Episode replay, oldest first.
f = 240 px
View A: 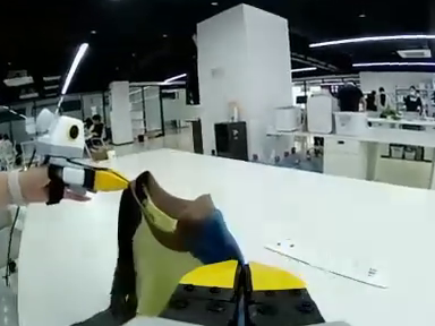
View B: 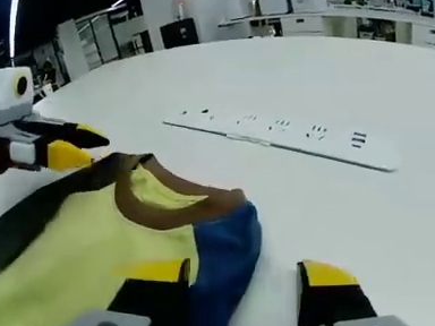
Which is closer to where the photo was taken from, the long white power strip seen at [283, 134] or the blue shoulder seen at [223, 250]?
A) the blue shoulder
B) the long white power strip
A

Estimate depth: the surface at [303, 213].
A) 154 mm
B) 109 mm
A

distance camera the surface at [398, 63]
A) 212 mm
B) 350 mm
B

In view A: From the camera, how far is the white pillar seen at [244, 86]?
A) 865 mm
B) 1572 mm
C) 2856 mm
C

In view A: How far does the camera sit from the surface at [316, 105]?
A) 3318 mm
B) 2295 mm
B

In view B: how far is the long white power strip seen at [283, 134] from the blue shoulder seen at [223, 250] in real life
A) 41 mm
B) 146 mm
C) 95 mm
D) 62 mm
B

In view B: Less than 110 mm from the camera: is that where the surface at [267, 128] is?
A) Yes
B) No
B

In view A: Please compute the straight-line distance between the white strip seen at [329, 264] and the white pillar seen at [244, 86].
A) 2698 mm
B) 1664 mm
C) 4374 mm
A

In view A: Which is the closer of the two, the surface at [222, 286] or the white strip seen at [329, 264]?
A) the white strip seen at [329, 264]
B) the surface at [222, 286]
B

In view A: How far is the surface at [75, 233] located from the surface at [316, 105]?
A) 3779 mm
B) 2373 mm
B

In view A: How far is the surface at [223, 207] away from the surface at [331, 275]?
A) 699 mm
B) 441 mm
B

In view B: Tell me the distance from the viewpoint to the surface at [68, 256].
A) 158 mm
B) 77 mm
A

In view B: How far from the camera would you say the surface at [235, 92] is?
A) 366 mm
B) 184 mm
A

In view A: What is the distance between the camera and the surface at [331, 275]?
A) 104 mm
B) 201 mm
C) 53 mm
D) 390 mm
D

